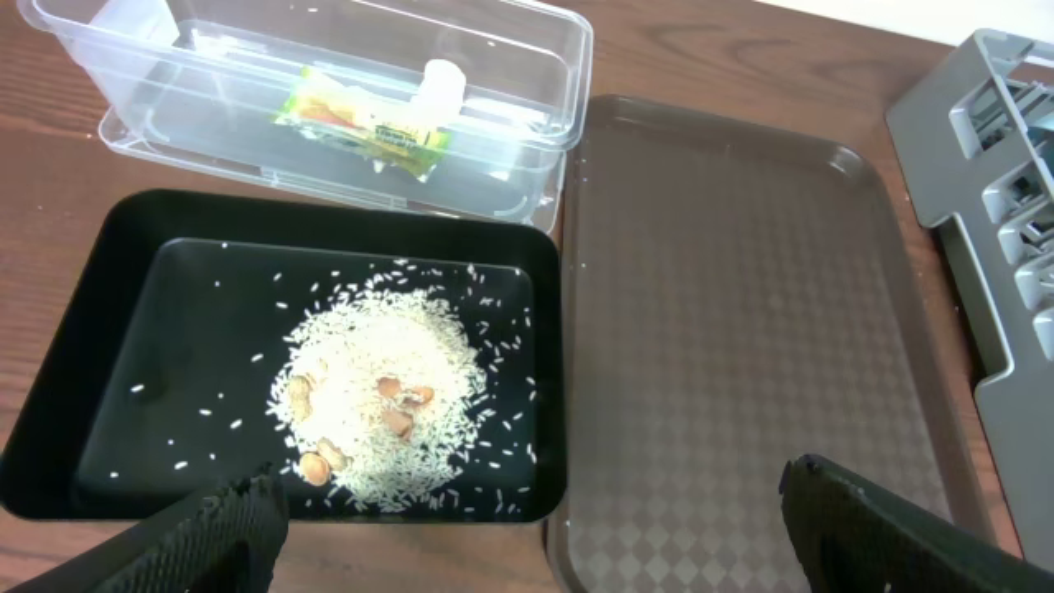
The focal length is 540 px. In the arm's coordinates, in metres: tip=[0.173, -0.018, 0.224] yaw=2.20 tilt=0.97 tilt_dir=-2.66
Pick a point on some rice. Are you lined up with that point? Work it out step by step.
Rice: at (382, 350)
Where the gripper would land if lowered vertically: (441, 553)
Offset right in the picture ≈ -0.047 m
Offset up in the picture ≈ 0.114 m
Picture right, in the arm's axes = (cos(yaw), sin(yaw)) = (cos(2.20), sin(2.20)) = (-0.589, 0.808)
Picture up, in the arm's axes = (-sin(yaw), cos(yaw)) = (-0.808, -0.589)
Move = offset right × picture right + offset up × picture up = -0.047 × (-0.589, 0.808) + 0.114 × (-0.808, -0.589) = (-0.064, -0.105) m
New position = tip + move = (0.173, -0.018) + (-0.064, -0.105) = (0.109, -0.123) m
Distance to move = √((-0.064)² + (-0.105)²) = 0.123 m
Lined up (within 0.02 m)? 0.123 ≥ 0.02, so no
